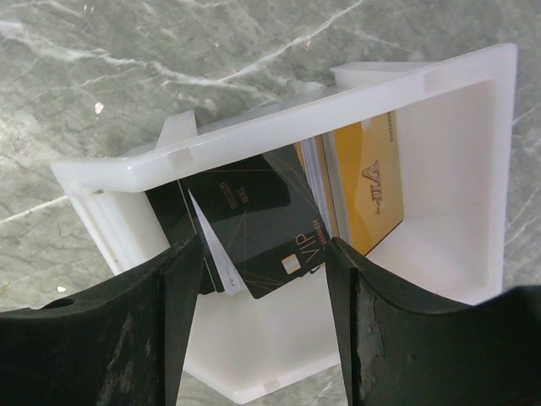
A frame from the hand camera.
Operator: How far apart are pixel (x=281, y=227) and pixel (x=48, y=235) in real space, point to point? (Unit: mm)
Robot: 127 mm.
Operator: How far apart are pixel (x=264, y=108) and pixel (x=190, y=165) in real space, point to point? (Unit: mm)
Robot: 89 mm.
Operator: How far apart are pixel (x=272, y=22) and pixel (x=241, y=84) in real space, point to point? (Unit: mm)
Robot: 34 mm.
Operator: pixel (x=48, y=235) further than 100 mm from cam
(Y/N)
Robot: Y.
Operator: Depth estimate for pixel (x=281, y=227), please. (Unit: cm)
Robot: 17.9 cm.
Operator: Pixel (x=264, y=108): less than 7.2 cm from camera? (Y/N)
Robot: N.
